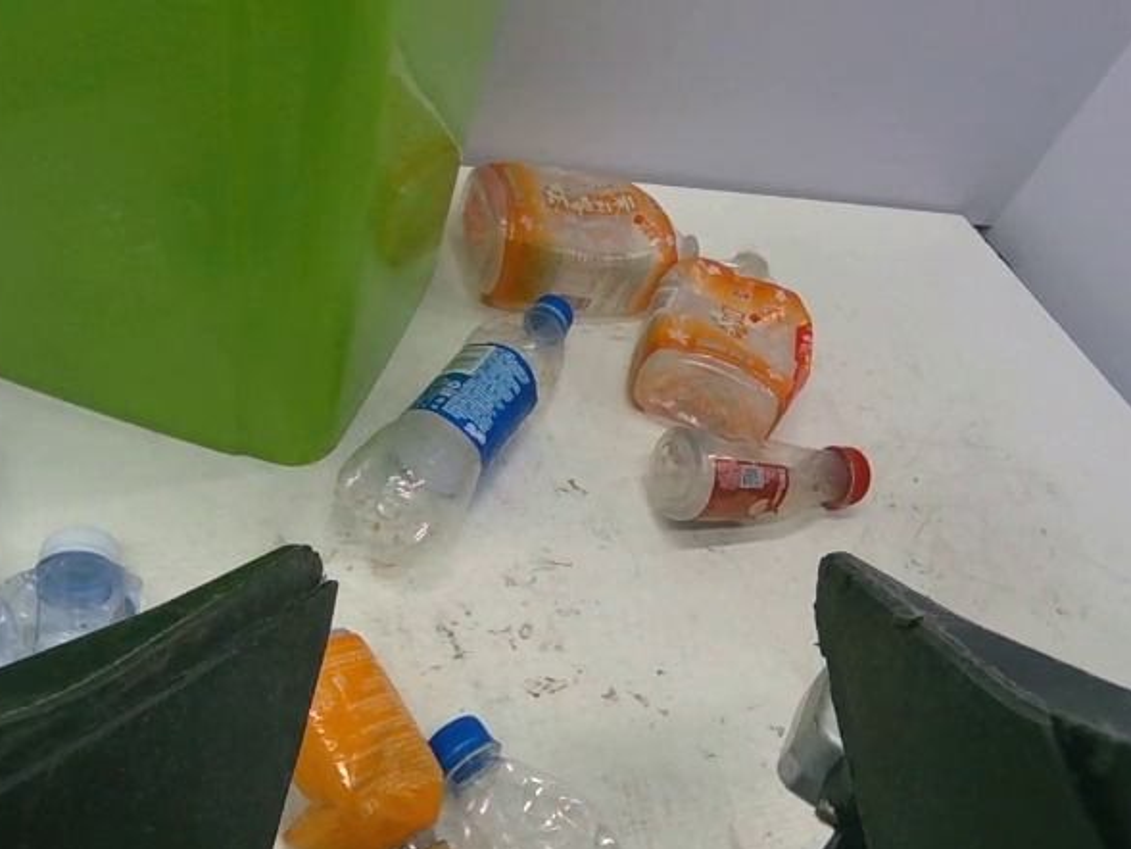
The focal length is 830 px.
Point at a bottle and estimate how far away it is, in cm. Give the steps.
Position in the image: (406, 488)
Edge pixels: (429, 386), (497, 454)
Apparent size = √((497 - 429)² + (454 - 386)²) = 96 px
True size ≈ 5.2 cm
Depth = focal length × true size / apparent size = 830 × 5.2 / 96 = 45.0 cm
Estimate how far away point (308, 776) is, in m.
0.317
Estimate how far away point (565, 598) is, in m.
0.463
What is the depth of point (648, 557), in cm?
49.7
